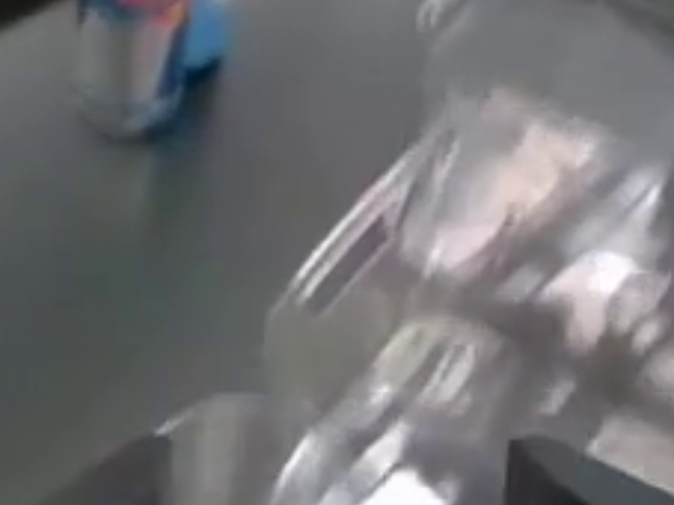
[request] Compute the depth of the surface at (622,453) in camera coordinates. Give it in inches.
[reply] Roughly 15.7 in.
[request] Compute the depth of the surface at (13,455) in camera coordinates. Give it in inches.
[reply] Roughly 13.4 in.
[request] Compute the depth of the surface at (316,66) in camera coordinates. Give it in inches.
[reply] Roughly 21.4 in.
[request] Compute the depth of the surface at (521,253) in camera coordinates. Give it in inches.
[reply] Roughly 18.5 in.
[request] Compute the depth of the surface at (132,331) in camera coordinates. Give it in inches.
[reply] Roughly 15.4 in.
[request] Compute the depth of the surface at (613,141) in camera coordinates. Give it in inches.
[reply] Roughly 21.6 in.
